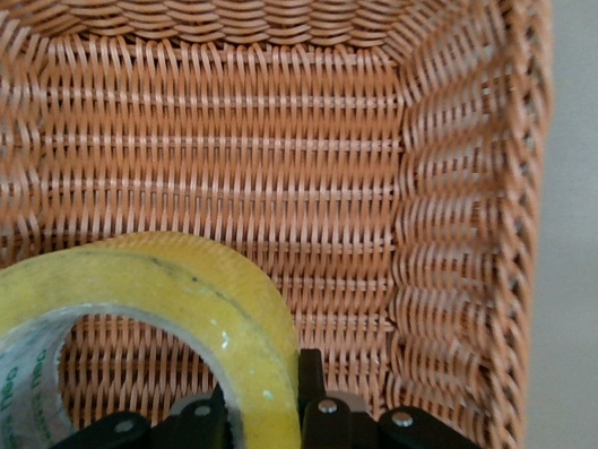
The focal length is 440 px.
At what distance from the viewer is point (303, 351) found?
0.526 ft

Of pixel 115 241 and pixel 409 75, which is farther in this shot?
pixel 409 75

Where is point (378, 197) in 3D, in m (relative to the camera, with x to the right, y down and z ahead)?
(0.039, -0.013, 0.213)

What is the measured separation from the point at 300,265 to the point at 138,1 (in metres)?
0.138

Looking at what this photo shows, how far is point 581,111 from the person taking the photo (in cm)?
22.7

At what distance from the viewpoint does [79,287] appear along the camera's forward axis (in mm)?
107

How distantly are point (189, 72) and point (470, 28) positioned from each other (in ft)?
0.414

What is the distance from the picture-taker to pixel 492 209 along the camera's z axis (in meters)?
0.160

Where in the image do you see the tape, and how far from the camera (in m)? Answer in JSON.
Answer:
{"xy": [165, 316], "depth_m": 0.108}

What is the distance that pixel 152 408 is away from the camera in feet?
0.710

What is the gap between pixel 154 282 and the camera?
0.107 meters

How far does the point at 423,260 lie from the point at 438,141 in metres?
0.053

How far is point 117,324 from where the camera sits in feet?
0.703

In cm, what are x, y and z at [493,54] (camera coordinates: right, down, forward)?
(7.3, -6.4, 16.1)

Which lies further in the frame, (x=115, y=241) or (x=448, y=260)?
(x=448, y=260)

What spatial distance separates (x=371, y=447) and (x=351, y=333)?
0.109m

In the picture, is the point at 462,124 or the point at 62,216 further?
the point at 62,216

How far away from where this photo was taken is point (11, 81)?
192 mm
